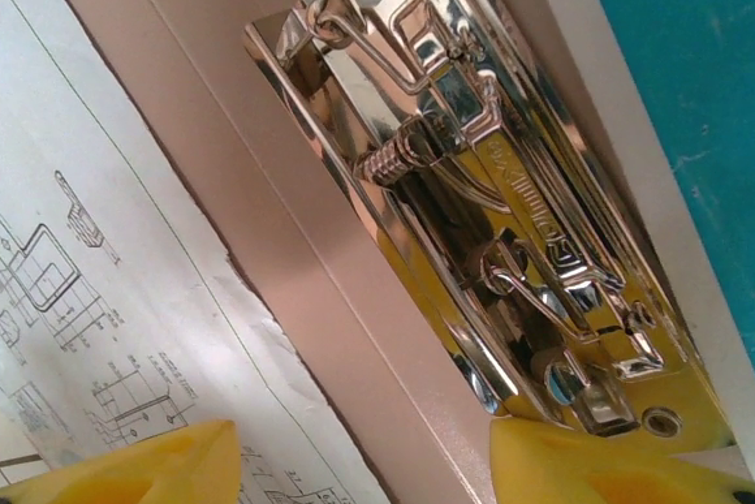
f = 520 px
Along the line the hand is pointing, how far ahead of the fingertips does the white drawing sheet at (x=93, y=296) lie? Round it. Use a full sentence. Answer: The forward distance from the fingertips along the tool axis to the white drawing sheet at (x=93, y=296) is 0.07 m.
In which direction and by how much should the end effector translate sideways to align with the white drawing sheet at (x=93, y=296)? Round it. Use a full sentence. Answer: The off-center distance of the white drawing sheet at (x=93, y=296) from the gripper centerline is 0.09 m left.
